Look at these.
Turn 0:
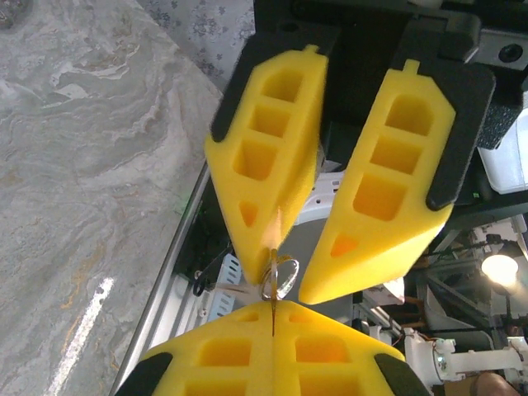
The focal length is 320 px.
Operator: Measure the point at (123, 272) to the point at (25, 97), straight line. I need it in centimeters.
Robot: Around 22.0 cm.
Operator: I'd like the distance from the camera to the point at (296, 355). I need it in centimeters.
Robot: It's 6.5 cm away.
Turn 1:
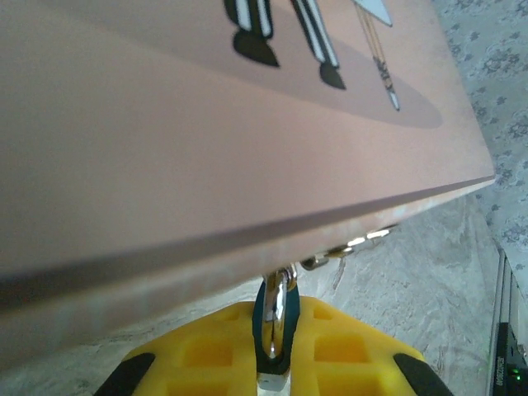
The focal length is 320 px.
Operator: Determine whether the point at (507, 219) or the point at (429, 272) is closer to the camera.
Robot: The closer one is the point at (429, 272).
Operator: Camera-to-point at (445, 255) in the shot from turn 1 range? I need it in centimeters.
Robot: Looks like 33.5 cm.
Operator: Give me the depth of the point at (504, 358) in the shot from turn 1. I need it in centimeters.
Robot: That's 33.3 cm.
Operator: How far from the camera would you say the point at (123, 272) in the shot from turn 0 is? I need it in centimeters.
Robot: 37.9 cm from the camera.
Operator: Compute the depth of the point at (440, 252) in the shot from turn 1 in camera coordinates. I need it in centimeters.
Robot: The point at (440, 252) in the shot from turn 1 sits about 32.4 cm away.
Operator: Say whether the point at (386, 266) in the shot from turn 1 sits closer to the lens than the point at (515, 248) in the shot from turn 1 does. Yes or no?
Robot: Yes.
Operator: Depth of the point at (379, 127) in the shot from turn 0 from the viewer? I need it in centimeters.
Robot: The camera is 8.5 cm from the point at (379, 127) in the shot from turn 0.
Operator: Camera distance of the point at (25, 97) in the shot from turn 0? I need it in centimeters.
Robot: 34.7 cm.
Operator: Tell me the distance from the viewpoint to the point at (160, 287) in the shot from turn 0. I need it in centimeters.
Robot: Maybe 40.7 cm.
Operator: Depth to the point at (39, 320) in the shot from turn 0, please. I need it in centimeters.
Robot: About 30.2 cm from the camera.
